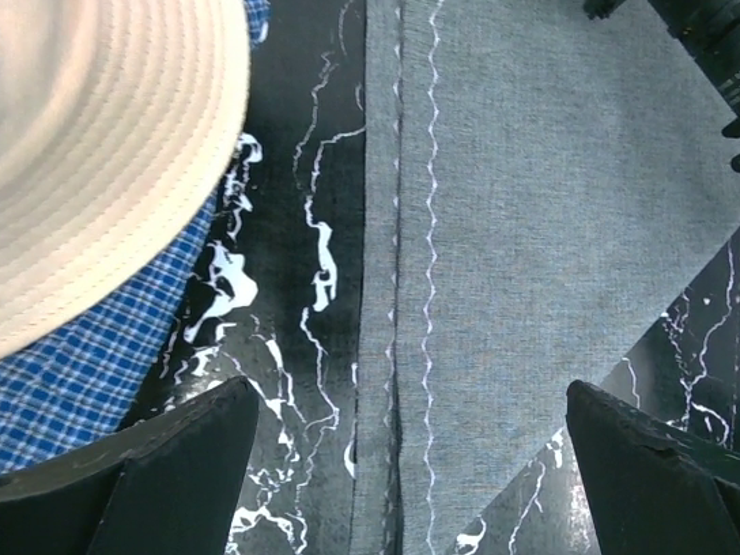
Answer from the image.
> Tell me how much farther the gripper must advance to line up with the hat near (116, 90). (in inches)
Around 3.0 in forward.
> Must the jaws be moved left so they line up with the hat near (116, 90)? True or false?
true
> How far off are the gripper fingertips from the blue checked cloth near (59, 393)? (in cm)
13.0 cm from the fingertips.
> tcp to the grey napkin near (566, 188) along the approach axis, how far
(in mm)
The grey napkin near (566, 188): 214 mm.
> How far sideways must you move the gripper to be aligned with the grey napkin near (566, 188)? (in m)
Estimate: 0.096 m to the right.
